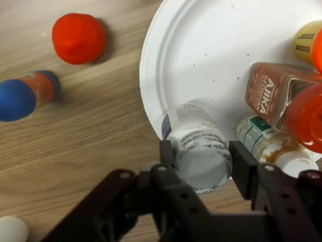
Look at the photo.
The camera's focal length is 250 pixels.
What's the straight distance from the small white bottle at [257, 137] over to the surface at [180, 14]? Answer in a sentence.
The distance from the small white bottle at [257, 137] to the surface at [180, 14] is 12.6 centimetres.
Compared with the surface at [203, 134], is the surface at [180, 14] farther from the camera? Write 1 for yes and 0 for no.
1
Which has the larger distance to the camera, the small white bottle at [257, 137] or the surface at [136, 141]? Answer in a sentence.
Out of the small white bottle at [257, 137] and the surface at [136, 141], the one further from the camera is the surface at [136, 141].
What's the camera depth reading for the surface at [160, 26]? Answer in a sentence.
The camera's distance to the surface at [160, 26] comes out to 22.0 centimetres.
How far does the surface at [84, 99] lie from the point of view of this shot? Answer in a sentence.
Measured from the camera, the surface at [84, 99] is 26.4 centimetres away.
